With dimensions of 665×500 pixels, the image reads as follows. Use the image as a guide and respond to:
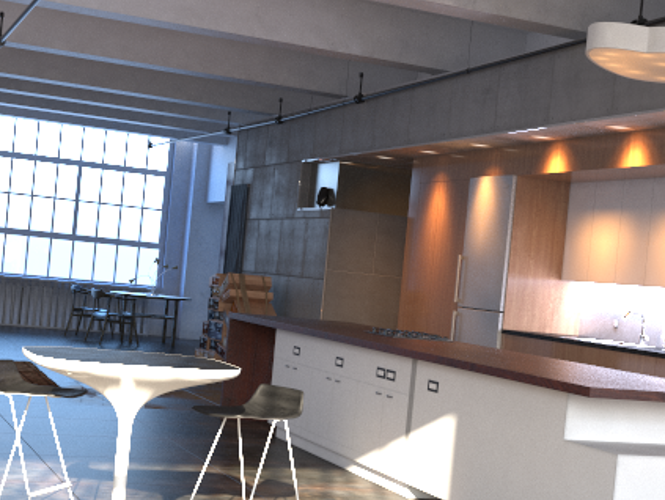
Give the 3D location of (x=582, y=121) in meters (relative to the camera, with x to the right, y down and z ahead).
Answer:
(1.88, -0.97, 10.40)

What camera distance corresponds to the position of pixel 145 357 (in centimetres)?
603

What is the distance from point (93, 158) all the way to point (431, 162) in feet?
41.0

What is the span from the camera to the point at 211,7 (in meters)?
12.9

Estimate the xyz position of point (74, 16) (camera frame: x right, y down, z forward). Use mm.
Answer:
(-2678, -2448, 15367)

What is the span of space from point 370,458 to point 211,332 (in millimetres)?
8115

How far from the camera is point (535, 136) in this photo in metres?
11.7

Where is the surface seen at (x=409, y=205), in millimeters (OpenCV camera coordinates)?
(824, -476, 14908)

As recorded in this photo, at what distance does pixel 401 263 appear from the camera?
16088 mm

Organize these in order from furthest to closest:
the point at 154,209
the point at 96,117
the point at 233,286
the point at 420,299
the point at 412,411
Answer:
the point at 154,209 → the point at 96,117 → the point at 233,286 → the point at 420,299 → the point at 412,411

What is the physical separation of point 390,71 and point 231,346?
5.07 meters

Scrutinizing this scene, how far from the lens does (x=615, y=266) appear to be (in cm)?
1175

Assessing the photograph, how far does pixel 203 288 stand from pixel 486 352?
673 inches

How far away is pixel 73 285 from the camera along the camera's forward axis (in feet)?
83.9

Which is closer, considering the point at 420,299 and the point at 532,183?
the point at 532,183

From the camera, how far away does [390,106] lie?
14.3 m

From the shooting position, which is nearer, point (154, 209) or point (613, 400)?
point (613, 400)

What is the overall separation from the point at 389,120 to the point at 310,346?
4.14 m

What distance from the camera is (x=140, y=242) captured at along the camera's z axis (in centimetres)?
2604

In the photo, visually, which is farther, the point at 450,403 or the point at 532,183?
the point at 532,183

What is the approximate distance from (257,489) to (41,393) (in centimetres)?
258

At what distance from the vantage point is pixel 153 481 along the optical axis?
8747 mm

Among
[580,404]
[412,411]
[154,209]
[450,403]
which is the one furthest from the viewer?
[154,209]
